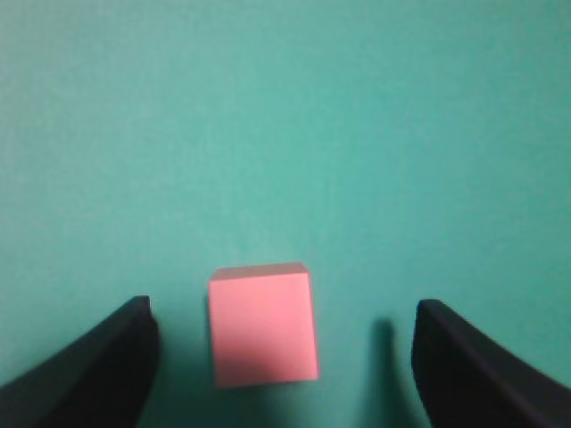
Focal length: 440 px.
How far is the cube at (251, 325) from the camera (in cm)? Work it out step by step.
Physical span ~ 3.0 cm
Endpoints: (209, 329), (314, 320)
Apparent span = sqrt((314 - 209)**2 + (329 - 320)**2) = 105 px
Depth = focal length * physical span / apparent span = 440 * 3.0 / 105 = 12.6 cm
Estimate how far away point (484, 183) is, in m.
0.16
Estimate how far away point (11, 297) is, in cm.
14.9
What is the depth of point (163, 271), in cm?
15.2
